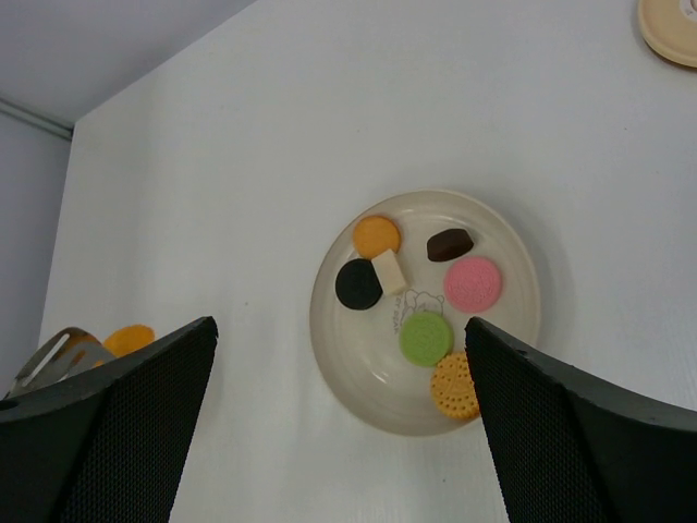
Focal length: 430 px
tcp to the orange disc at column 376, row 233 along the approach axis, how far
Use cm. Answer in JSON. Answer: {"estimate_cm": 18.4}
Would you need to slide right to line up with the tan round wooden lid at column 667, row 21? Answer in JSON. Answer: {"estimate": true}
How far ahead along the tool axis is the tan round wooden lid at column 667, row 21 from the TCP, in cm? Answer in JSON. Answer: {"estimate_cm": 23.9}
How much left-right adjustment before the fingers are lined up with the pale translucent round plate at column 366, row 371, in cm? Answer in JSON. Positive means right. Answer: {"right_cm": 2.0}
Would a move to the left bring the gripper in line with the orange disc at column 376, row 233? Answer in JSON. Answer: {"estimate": false}
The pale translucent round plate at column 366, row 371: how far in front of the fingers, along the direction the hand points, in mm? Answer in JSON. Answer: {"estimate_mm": 87}
